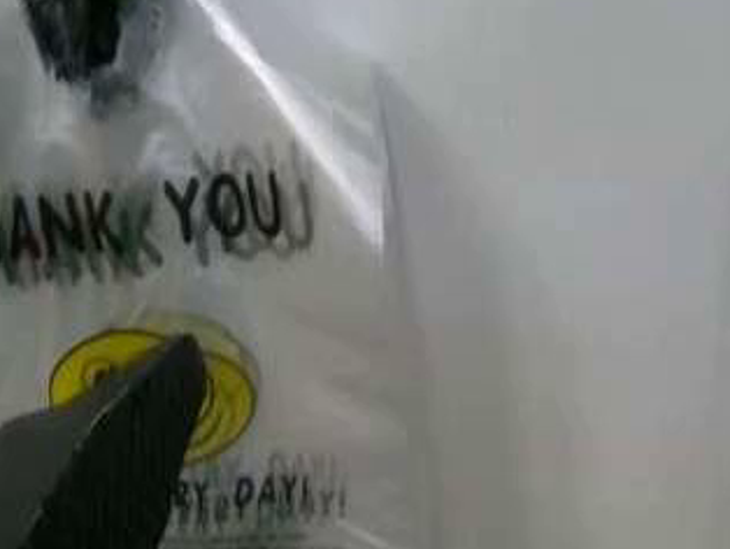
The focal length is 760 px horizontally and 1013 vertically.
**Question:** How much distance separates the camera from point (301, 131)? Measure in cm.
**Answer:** 43.3 centimeters

